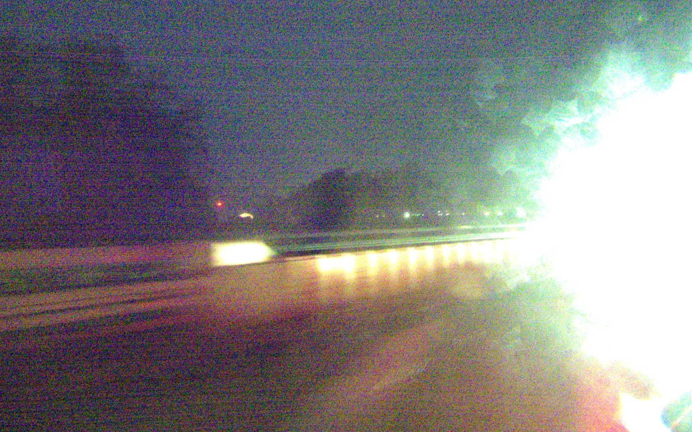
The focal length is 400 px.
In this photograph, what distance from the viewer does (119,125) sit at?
30.1 meters

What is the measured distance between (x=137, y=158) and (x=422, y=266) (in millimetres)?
40750

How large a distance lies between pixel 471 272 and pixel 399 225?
35.6 feet

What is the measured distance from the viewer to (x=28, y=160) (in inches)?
842

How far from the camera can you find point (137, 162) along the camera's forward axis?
38822 millimetres

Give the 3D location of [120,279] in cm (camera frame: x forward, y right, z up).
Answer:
(633, -347, -94)

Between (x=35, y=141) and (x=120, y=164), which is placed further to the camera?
(x=120, y=164)

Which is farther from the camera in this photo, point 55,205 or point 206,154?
point 206,154

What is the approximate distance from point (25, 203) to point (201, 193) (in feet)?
89.5

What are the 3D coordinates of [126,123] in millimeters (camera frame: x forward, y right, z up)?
(29826, -16082, 6570)

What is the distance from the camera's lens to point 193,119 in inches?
1827

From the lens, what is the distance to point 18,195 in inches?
893

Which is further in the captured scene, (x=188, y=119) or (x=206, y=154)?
(x=206, y=154)

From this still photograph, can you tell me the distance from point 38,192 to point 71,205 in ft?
11.4

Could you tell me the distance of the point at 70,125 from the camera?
114 feet

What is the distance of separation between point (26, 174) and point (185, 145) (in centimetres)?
2405

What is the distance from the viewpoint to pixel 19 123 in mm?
22600

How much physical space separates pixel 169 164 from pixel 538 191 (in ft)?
144

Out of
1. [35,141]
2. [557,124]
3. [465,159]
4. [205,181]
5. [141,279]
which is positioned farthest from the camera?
[205,181]

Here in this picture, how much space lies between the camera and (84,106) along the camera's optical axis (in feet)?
101

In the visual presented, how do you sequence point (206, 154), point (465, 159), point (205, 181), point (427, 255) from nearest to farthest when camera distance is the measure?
point (465, 159) < point (427, 255) < point (206, 154) < point (205, 181)

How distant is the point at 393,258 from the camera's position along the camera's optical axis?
22.8 ft

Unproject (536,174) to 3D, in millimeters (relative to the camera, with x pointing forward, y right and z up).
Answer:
(12492, 6017, 1246)
